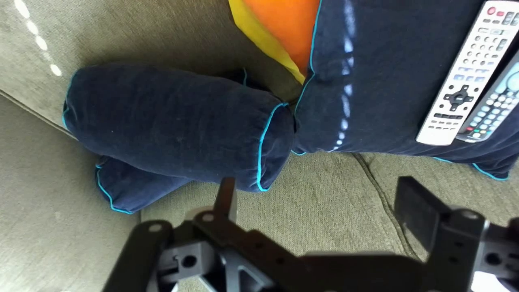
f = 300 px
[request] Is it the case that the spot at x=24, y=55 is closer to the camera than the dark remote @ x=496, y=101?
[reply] No
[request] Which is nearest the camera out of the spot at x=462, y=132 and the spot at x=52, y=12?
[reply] spot at x=462, y=132
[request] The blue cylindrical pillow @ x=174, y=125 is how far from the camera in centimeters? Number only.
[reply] 45.9
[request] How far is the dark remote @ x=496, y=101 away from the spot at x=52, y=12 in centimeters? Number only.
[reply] 70.4
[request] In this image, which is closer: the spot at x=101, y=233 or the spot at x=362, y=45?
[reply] spot at x=362, y=45
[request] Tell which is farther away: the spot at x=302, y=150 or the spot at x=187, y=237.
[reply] spot at x=302, y=150
